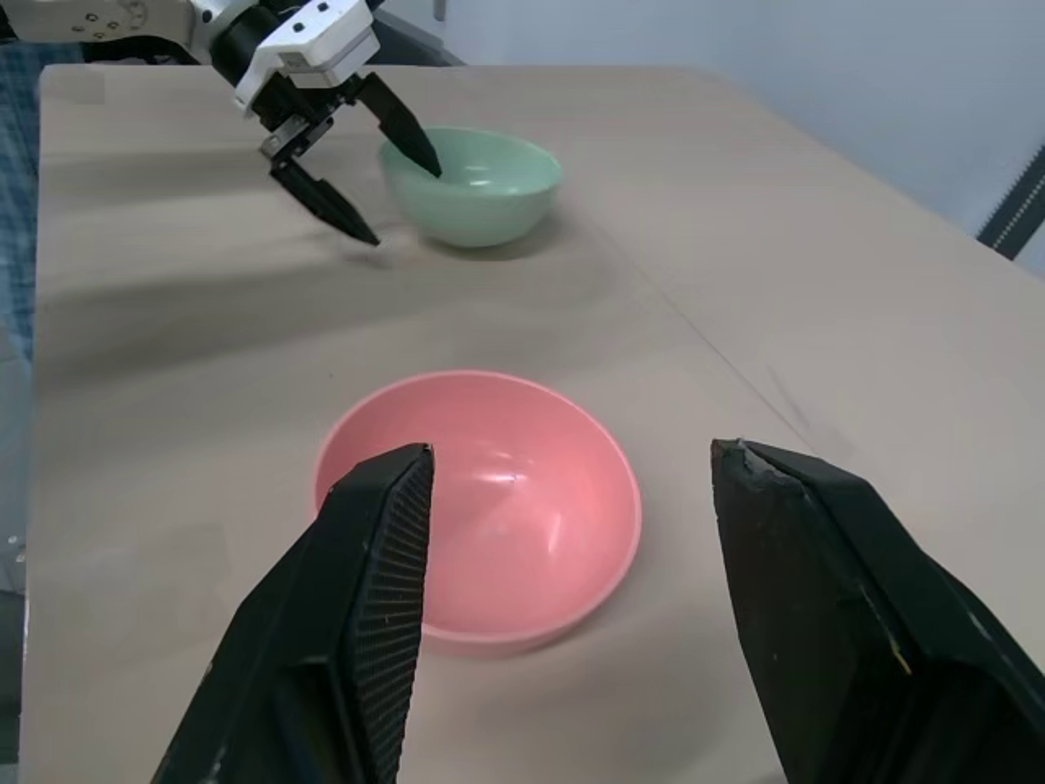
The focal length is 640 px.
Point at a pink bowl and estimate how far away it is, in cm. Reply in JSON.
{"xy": [482, 498], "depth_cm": 31.0}
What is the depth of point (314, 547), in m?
0.069
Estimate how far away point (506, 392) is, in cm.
30.4
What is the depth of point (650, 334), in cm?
43.3
